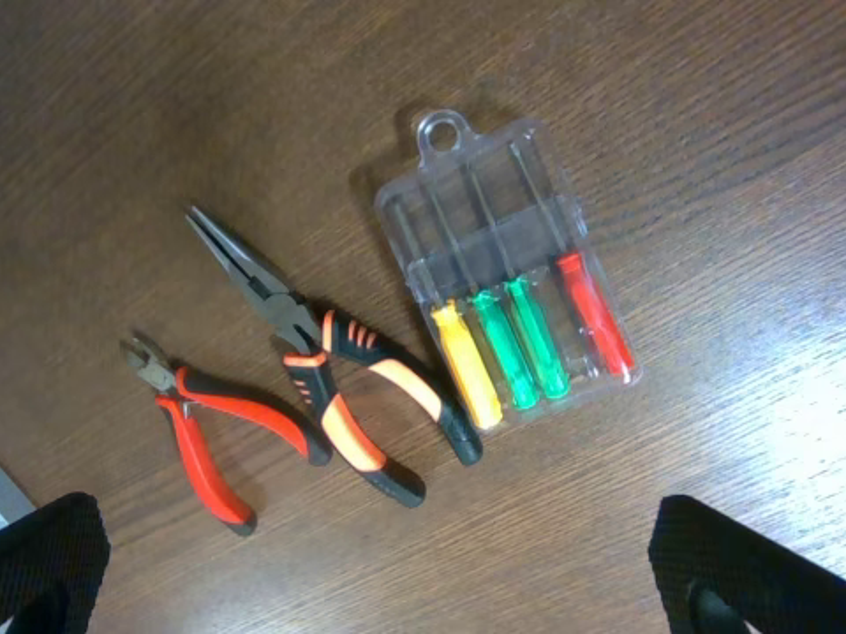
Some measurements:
1. Relative to the hand, does the pliers at (x=339, y=337) fall on the left or right?
For the pliers at (x=339, y=337), it's left.
2. Forward gap along the gripper's axis between gripper tips and the pliers at (x=339, y=337)? A rough figure will do.
Something like 6 inches.
